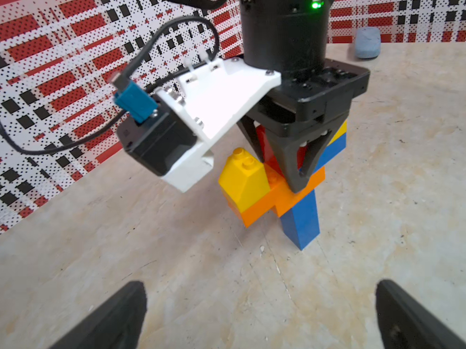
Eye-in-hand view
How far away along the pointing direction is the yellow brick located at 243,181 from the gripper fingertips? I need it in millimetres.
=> 91mm.
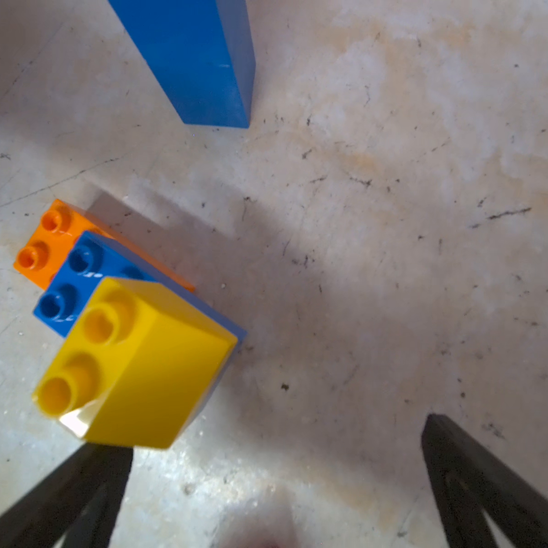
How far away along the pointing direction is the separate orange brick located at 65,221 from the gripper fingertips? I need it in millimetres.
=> 57mm.
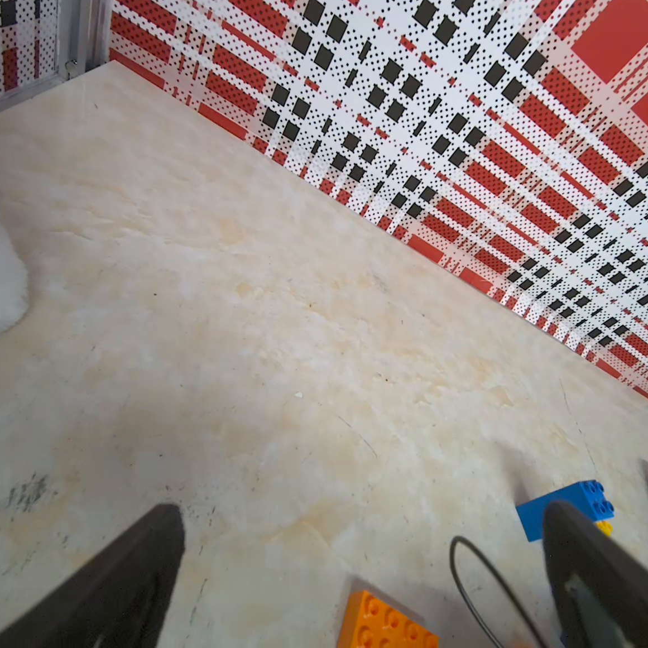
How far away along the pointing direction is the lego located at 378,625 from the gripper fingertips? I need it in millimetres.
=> 65mm.
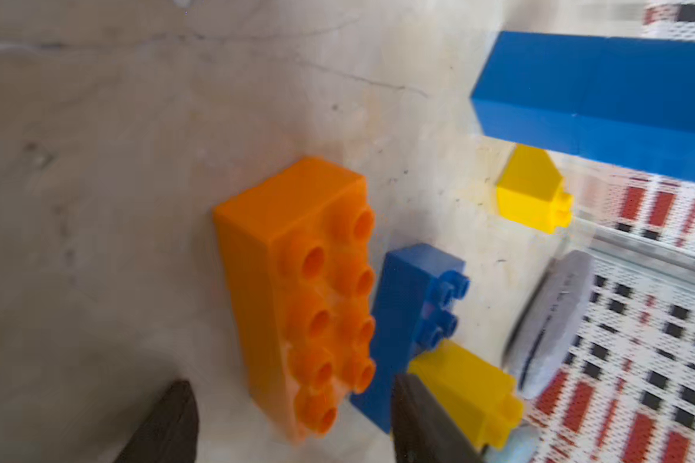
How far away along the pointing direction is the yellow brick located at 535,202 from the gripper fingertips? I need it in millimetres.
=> 123mm.
